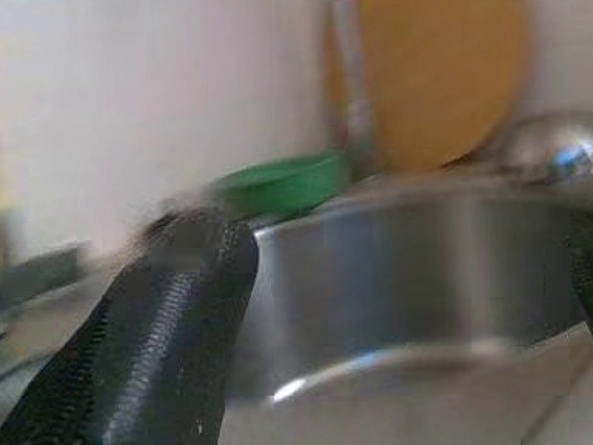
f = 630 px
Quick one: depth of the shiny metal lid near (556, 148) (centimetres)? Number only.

54.9

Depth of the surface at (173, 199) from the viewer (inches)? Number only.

26.5

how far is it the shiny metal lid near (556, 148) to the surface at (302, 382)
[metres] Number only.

0.316

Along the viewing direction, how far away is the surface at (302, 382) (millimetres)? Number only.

585

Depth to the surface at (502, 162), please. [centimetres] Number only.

60.7

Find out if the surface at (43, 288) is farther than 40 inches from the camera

No.

